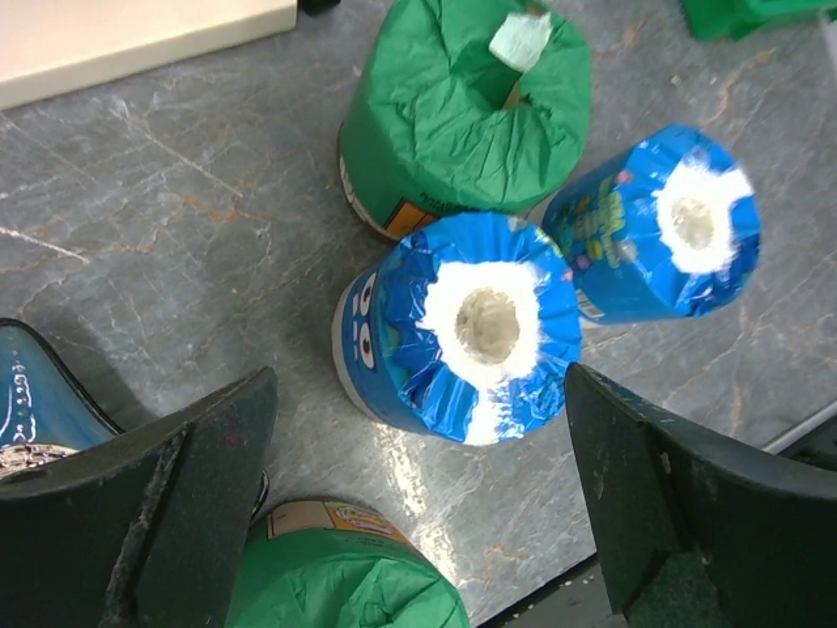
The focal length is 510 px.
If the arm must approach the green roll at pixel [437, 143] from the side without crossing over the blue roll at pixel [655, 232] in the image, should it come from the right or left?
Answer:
Left
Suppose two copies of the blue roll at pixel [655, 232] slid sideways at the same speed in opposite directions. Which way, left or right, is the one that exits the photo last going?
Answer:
Left
